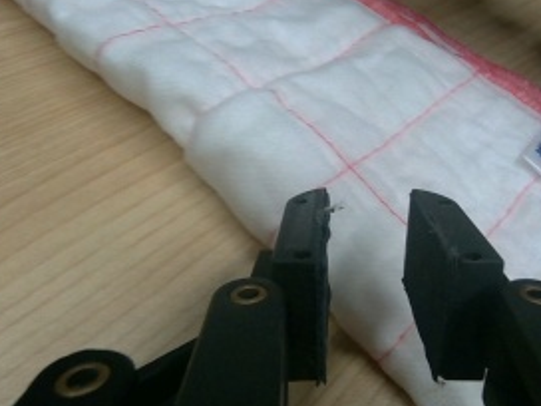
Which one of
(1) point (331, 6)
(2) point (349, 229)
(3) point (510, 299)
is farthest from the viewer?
(1) point (331, 6)

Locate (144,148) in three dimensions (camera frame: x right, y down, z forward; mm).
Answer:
(-44, -19, 159)

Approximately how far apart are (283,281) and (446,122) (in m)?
0.127

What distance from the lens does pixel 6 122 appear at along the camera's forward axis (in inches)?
6.43

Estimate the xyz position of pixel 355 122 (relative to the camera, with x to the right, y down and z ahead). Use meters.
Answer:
(0.031, -0.029, 0.155)

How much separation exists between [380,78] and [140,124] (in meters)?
0.094

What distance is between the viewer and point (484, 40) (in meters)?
0.206

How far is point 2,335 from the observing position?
4.83 inches

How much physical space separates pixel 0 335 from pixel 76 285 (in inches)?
0.82

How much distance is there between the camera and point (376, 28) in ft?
0.635

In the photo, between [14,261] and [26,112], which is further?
[26,112]

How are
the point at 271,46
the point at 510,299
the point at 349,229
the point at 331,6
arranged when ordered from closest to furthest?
the point at 510,299
the point at 349,229
the point at 271,46
the point at 331,6

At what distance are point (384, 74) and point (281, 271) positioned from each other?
126mm

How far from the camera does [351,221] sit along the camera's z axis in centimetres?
12.9

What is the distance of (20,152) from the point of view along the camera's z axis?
0.513 feet

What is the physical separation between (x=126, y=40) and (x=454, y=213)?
0.132 m

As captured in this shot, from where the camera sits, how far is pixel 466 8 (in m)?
0.220

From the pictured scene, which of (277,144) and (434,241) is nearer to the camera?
(434,241)

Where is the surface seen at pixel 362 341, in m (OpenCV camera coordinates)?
(0.026, 0.039, 0.119)

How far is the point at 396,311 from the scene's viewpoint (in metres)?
0.120

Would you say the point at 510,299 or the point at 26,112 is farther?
the point at 26,112

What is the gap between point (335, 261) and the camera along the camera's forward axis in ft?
0.410

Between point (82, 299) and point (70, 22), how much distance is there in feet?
0.346
